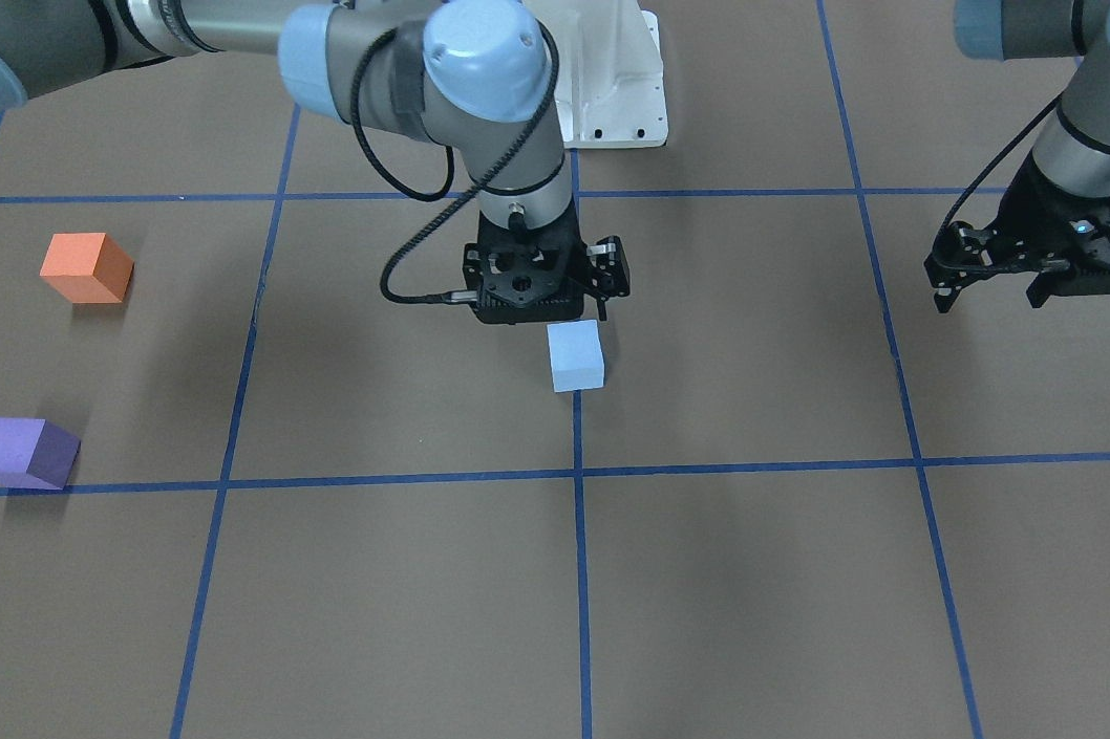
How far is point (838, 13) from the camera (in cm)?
117.9
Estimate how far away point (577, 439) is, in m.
0.851
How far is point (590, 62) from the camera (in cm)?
97.2
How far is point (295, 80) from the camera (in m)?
0.502
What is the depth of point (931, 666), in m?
0.760
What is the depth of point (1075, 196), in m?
0.532
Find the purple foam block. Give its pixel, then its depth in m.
(29, 452), 0.753 m
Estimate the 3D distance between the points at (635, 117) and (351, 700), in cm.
81.8
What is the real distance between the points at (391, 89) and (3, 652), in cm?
70.8
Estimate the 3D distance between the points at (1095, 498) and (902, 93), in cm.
64.9
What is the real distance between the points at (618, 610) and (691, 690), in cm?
10.9
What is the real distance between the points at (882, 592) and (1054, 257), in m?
0.391
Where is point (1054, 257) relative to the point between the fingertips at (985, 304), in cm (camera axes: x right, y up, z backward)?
1.6, 3.0, 8.6
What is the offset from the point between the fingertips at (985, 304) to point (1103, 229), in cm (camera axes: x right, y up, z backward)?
0.1, 3.6, 17.1
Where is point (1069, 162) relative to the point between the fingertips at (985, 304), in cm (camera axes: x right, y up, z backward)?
-2.6, 8.2, 17.6
